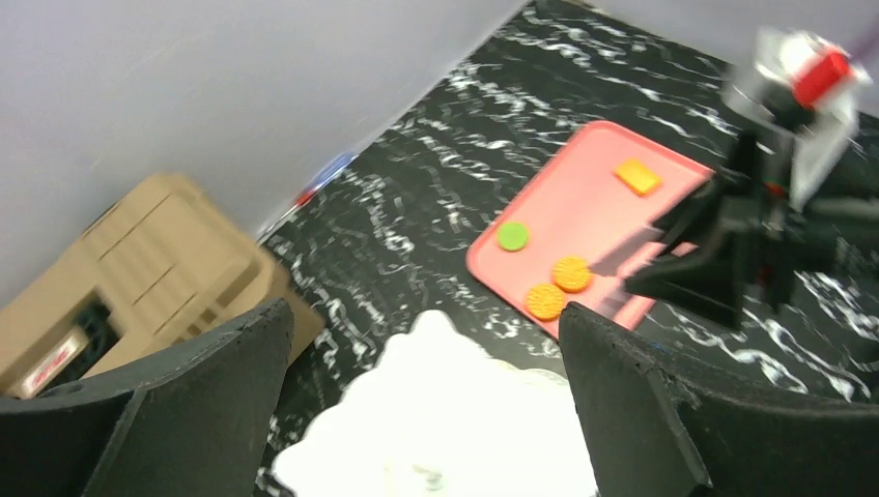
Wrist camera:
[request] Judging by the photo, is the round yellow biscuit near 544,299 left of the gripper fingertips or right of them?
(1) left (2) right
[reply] (2) right
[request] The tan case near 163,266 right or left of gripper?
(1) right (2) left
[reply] (2) left
